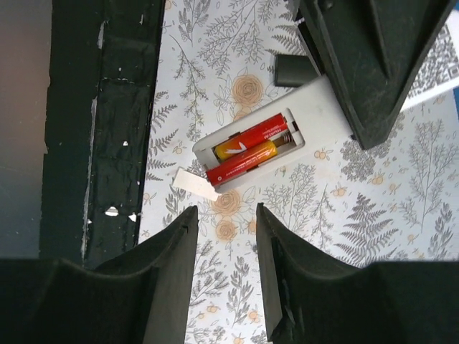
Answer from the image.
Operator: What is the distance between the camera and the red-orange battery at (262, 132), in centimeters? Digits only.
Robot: 15.9
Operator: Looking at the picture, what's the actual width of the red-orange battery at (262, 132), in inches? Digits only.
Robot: 0.4
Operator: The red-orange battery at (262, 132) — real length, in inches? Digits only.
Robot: 1.7
